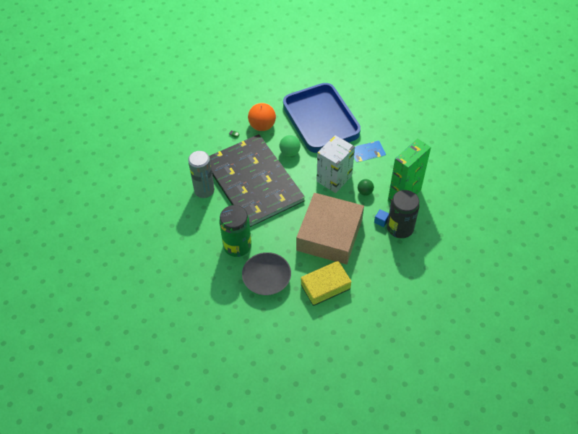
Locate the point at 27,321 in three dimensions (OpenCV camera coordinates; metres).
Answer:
(-0.604, 0.242, 1.662)

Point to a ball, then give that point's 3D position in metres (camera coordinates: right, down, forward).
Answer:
[365,187], at (0.196, -0.074, 1.826)

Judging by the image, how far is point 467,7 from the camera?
2.279m

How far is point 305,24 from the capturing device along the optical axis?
2.240 meters

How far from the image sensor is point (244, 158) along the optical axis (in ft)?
6.271

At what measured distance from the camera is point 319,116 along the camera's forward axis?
2.014m

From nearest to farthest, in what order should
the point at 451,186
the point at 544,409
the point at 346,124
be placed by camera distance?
the point at 544,409
the point at 451,186
the point at 346,124

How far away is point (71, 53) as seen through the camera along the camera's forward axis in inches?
85.66

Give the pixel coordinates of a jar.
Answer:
(403, 214)

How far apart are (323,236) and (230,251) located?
22.6 centimetres

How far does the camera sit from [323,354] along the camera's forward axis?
1.608 m

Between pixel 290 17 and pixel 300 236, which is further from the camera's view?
pixel 290 17

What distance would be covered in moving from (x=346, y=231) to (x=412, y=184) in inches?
8.51

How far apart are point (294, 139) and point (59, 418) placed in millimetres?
888

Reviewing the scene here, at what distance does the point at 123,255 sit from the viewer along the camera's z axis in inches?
69.35

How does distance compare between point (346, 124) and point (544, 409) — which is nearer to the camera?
point (544, 409)

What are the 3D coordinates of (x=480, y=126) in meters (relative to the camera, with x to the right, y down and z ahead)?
(0.529, -0.249, 1.990)

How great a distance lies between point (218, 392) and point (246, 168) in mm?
608

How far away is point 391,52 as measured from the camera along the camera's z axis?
2.165 metres
